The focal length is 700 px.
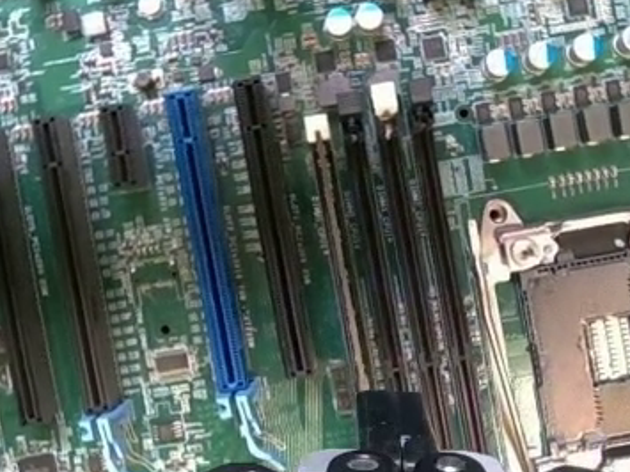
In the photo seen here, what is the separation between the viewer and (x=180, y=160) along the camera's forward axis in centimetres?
20.8

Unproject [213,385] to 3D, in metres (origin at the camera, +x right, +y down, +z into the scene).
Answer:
(-0.031, 0.046, 0.219)

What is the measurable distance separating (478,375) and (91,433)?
4.57 inches

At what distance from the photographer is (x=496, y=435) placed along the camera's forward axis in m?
0.215

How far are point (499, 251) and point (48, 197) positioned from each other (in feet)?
0.450

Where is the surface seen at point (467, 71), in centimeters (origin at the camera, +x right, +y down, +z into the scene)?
(4.7, -5.1, 21.3)

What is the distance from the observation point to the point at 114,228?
219 millimetres

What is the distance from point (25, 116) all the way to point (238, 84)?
69 mm

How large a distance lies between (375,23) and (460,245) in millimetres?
72

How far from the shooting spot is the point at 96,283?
217mm

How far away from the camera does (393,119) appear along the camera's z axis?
0.658 feet

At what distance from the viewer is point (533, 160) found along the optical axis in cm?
21.3

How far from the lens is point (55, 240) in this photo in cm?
21.2

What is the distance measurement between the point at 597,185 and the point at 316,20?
10.1 cm

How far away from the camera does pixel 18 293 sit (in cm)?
21.5

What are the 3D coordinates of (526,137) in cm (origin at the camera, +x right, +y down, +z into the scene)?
(6.3, -3.0, 20.7)

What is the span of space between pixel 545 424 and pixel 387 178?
0.090 m

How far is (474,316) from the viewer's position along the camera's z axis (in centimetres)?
21.4
